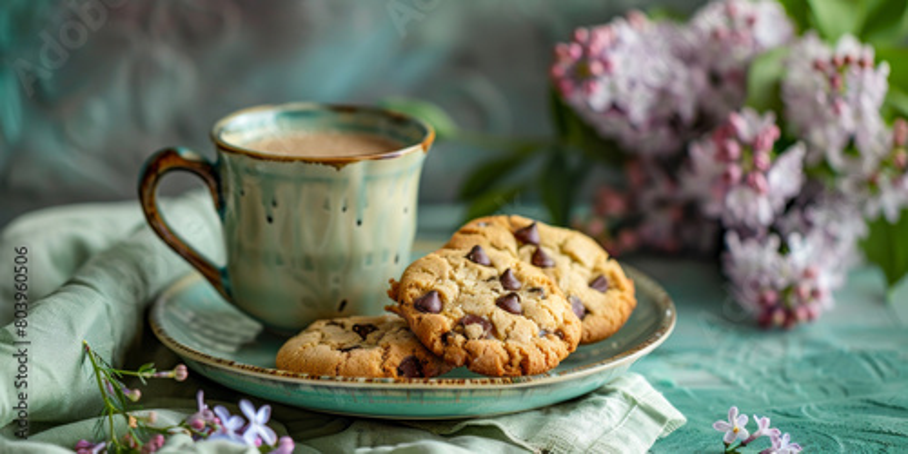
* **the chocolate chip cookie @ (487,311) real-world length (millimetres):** 71
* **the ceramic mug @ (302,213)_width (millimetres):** 107
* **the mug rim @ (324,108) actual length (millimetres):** 90
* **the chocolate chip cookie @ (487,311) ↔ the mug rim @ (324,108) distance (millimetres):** 146
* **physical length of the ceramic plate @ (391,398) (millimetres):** 185
